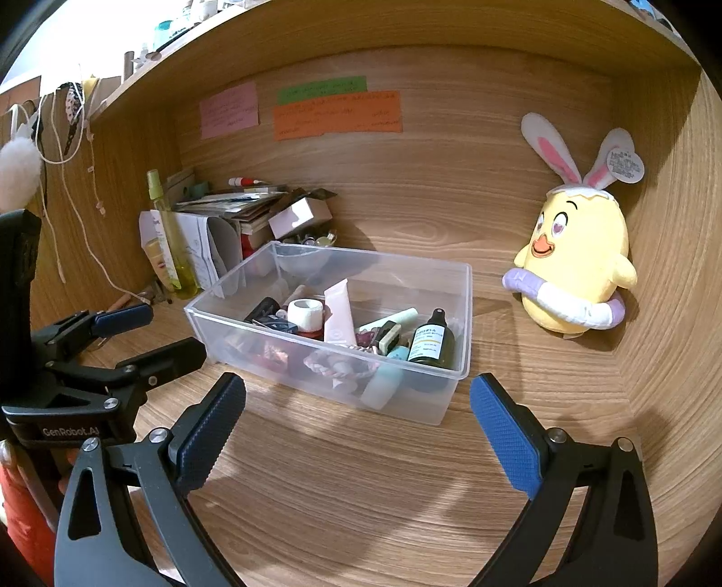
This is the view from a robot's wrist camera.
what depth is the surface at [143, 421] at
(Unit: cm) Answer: About 21.1 cm
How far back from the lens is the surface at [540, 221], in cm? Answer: About 27.4 cm
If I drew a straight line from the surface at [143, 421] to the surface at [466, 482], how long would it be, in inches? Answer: About 12.3 in
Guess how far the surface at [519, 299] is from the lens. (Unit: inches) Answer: About 13.8 in
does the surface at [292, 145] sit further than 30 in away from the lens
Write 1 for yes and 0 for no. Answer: 0
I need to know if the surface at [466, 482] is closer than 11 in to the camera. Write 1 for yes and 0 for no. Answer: 1
